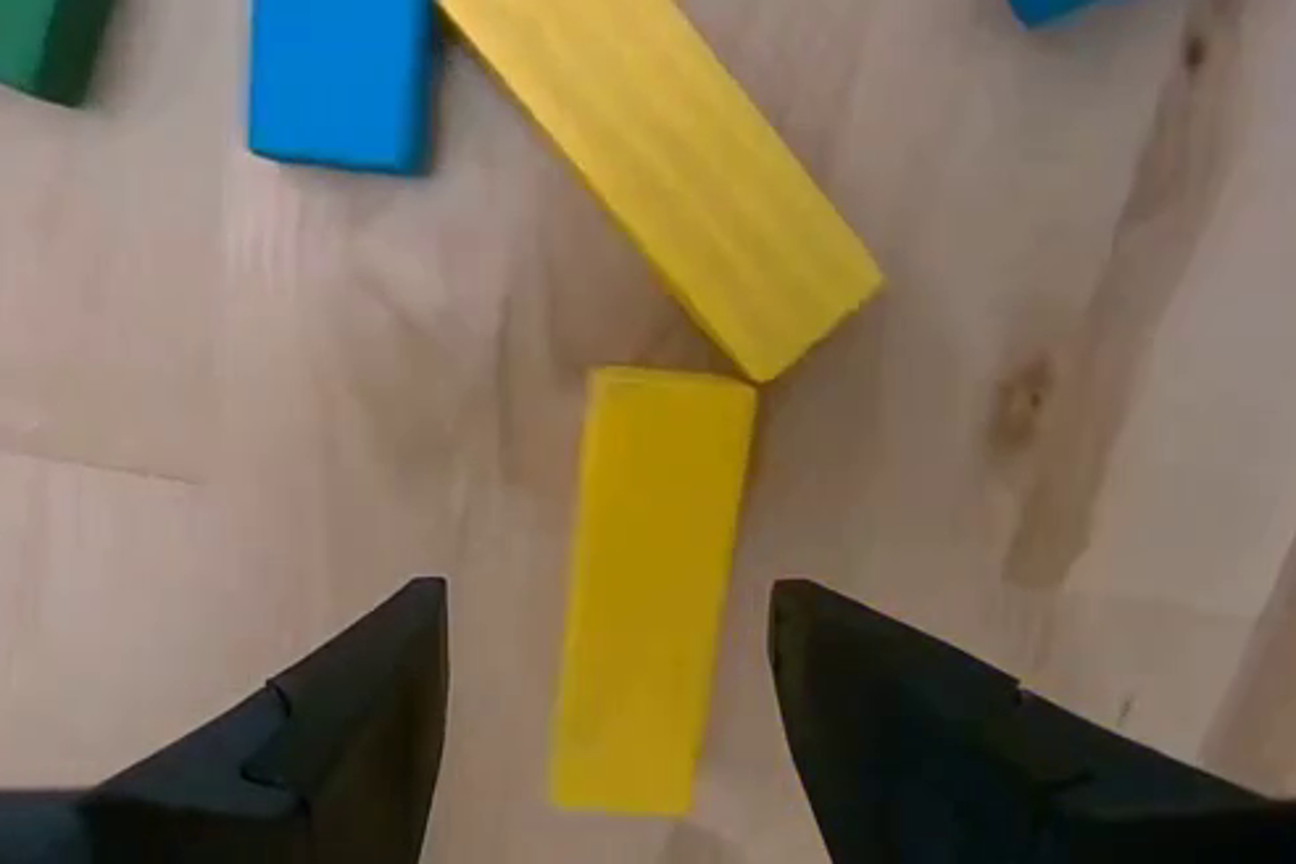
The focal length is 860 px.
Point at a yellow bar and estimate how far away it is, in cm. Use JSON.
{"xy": [670, 420], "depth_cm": 12.5}
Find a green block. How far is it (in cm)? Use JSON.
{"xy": [27, 40], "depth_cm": 12.1}
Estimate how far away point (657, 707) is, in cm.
13.6
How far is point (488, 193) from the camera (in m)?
0.137
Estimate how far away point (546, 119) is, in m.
0.120
